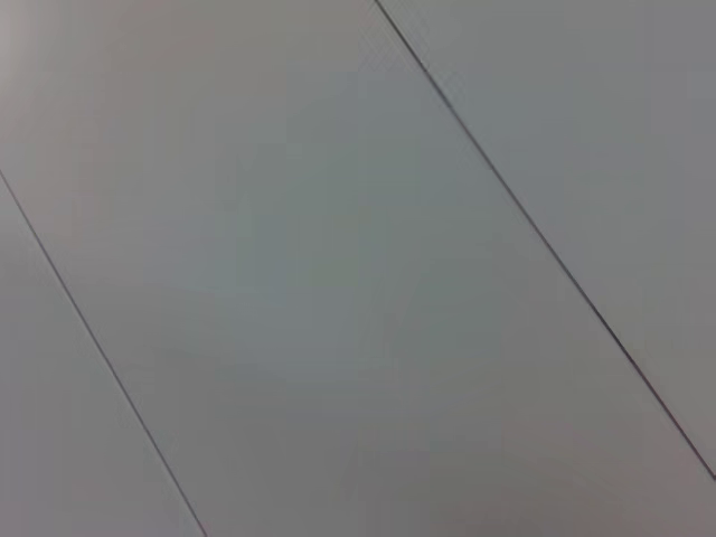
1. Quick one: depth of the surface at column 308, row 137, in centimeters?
51.9
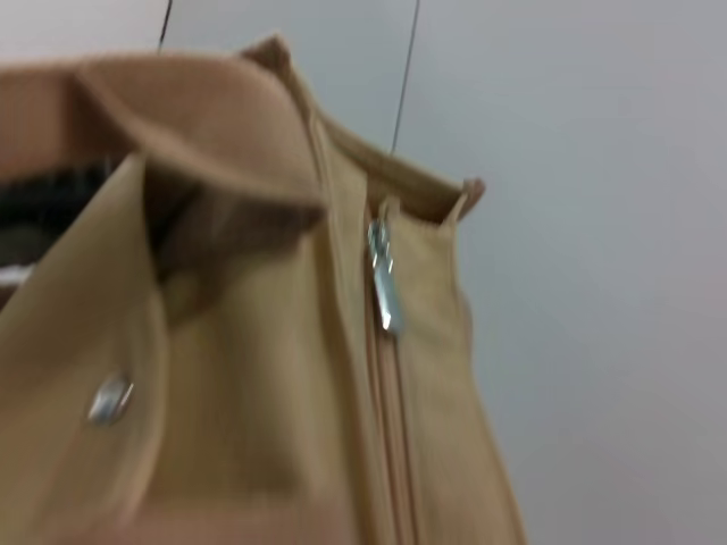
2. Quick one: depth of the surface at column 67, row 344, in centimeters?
25.9
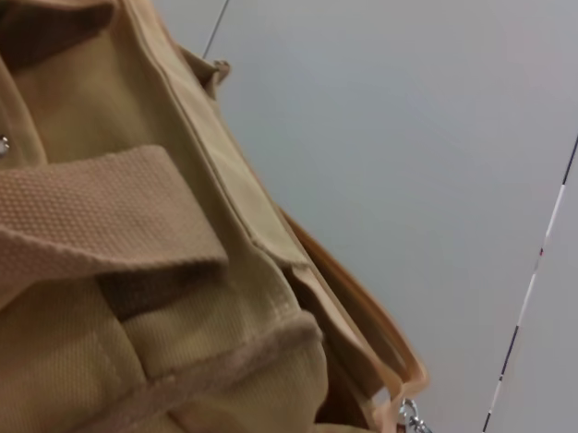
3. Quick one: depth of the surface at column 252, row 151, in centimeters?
60.0
